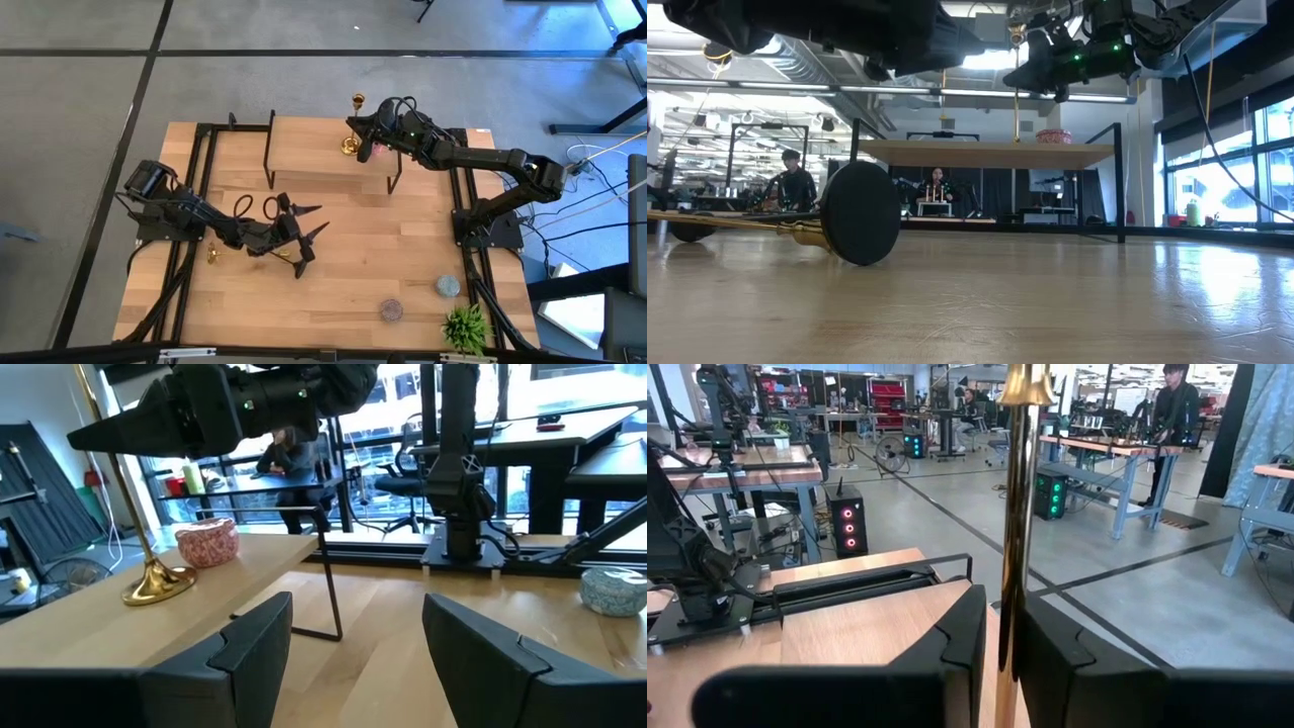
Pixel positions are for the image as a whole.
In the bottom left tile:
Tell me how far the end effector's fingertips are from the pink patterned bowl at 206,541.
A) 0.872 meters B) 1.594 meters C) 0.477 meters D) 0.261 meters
D
